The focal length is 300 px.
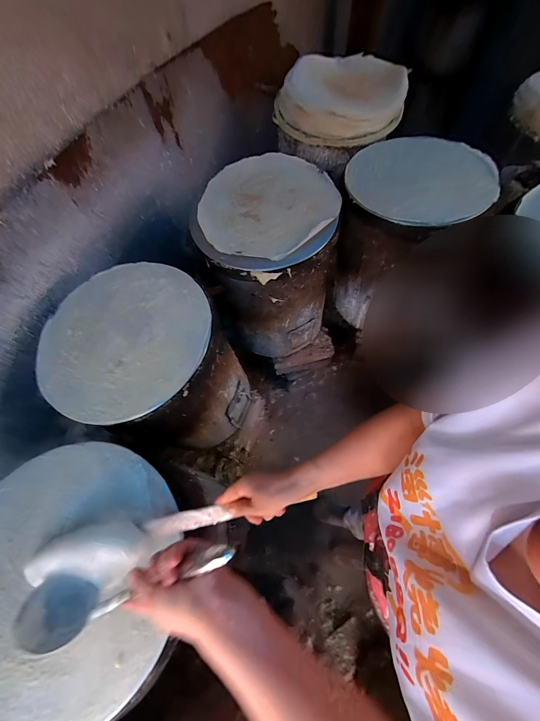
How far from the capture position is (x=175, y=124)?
100.8cm

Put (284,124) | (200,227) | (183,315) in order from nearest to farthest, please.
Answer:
(183,315)
(200,227)
(284,124)

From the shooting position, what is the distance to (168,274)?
2.272ft

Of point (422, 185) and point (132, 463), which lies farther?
point (422, 185)

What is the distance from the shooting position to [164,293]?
66.2cm

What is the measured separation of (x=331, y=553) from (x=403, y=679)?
1.075 m

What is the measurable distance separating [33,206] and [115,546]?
2.541 ft

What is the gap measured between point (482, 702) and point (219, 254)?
2.473 ft

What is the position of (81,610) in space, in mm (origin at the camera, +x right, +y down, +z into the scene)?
(-259, 343, 407)

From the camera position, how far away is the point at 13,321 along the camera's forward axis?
69.9 cm

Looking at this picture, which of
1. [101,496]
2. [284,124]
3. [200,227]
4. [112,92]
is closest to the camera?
[101,496]

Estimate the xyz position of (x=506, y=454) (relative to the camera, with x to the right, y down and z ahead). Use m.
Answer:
(0.168, 0.067, 0.210)

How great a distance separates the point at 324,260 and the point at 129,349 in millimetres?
497

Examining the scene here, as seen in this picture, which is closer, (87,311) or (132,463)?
(132,463)

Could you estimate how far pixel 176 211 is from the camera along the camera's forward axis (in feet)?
3.685

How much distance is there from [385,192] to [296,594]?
1.376m

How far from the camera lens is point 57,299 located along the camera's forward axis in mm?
801

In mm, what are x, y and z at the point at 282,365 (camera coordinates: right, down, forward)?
(48, 18, 1167)

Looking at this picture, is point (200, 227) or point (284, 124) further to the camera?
point (284, 124)

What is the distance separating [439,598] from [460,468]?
0.310 ft

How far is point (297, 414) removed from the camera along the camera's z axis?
4.575 ft

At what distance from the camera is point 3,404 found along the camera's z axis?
0.682 m

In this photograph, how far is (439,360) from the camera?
1.098 meters
